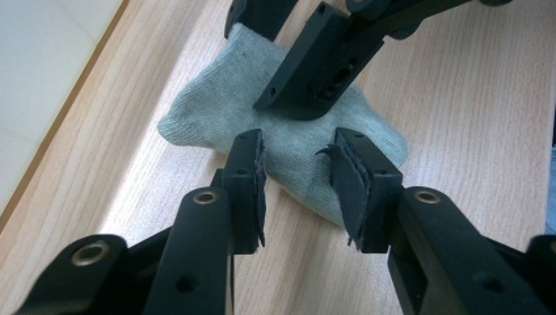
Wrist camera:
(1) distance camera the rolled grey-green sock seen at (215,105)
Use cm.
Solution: 10.7 cm
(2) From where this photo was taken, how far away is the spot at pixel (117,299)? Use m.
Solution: 0.053 m
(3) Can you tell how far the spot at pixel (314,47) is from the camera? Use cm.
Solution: 8.9 cm
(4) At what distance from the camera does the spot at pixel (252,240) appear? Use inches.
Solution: 3.1 in
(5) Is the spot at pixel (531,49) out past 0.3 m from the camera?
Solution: No
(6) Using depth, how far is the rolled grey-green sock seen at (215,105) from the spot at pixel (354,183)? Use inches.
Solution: 2.3 in
